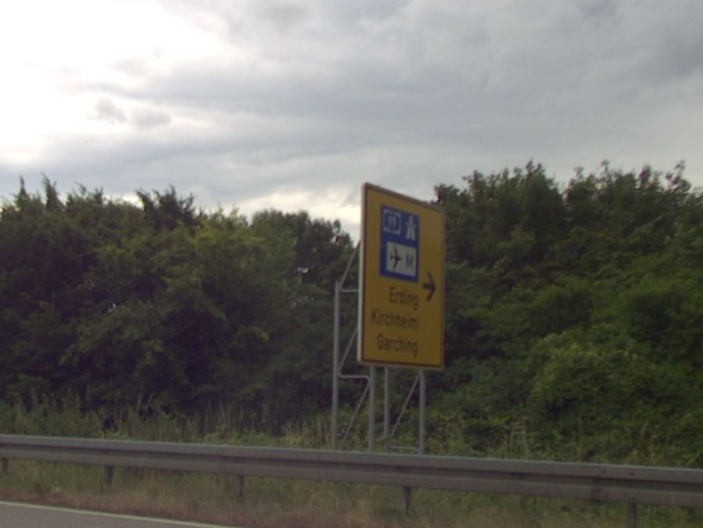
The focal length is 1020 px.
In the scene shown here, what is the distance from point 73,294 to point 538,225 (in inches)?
415

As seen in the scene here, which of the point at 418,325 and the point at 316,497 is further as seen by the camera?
the point at 418,325

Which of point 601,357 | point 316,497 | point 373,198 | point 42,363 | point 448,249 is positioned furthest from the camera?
point 42,363

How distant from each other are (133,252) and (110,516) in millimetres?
12619

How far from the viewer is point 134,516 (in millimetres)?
10687

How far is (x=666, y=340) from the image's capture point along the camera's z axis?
19488 mm

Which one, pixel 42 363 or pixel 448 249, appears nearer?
pixel 448 249

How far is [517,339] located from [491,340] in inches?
30.2

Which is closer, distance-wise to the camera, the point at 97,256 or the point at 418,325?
the point at 418,325

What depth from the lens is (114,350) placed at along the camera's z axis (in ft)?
72.6

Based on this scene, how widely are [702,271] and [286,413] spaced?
8.12 m

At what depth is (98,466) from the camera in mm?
11863

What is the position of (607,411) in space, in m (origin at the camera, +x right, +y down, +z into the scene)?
(4.11, 2.39, 17.99)

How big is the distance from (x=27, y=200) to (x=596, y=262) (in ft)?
45.9

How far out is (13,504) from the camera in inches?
460

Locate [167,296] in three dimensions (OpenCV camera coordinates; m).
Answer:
(-3.98, 0.66, 22.01)

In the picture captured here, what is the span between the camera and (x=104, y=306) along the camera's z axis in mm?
23467

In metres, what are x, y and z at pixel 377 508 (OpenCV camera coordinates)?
(0.24, 2.33, 10.16)

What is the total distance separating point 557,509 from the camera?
31.4ft

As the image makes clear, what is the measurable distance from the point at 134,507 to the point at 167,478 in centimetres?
74

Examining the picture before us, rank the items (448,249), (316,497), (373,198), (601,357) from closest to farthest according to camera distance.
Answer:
(316,497) → (373,198) → (448,249) → (601,357)

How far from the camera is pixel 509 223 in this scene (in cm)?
2448

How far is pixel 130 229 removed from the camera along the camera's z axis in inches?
966
